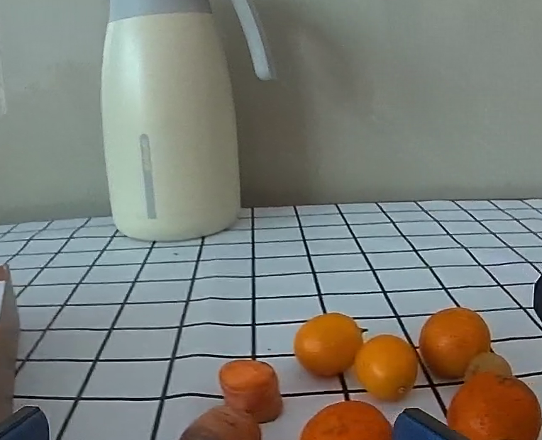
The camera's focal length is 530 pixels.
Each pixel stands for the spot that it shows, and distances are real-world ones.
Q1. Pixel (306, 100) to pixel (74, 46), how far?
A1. Close to 278 mm.

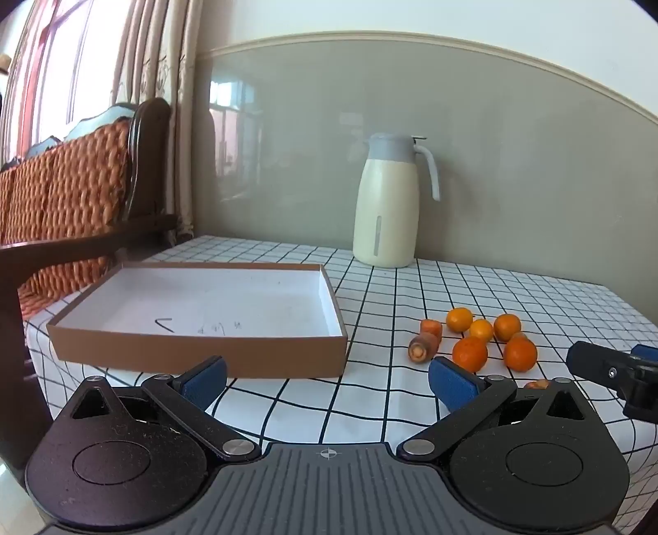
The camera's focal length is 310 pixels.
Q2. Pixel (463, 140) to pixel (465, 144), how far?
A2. Close to 12 mm.

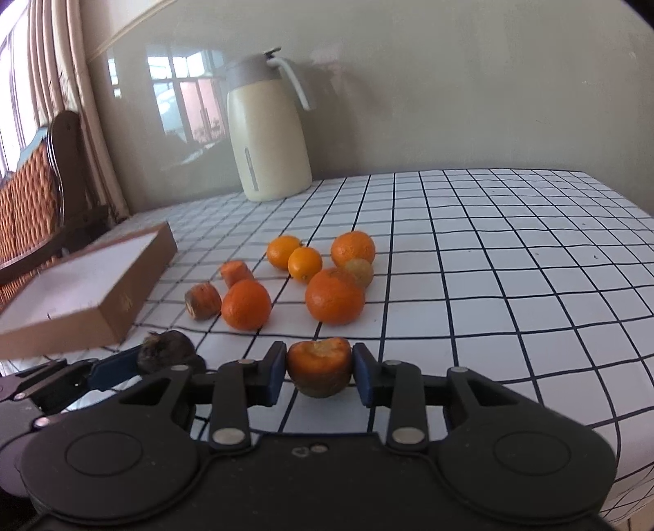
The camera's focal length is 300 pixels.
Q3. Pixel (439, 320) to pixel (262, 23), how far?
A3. Close to 644 mm.

